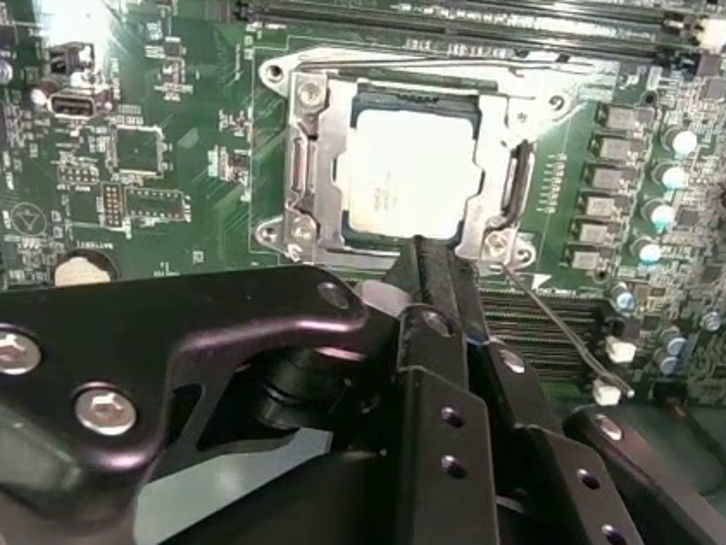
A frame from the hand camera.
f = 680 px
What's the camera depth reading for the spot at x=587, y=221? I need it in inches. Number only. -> 10
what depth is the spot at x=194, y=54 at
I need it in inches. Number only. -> 9
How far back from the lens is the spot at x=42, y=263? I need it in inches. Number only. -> 10
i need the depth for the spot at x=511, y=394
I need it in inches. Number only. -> 4
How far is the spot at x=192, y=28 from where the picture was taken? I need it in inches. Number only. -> 9
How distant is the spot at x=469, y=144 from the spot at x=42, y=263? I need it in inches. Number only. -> 6
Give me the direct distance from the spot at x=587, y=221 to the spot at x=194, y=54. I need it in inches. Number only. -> 6
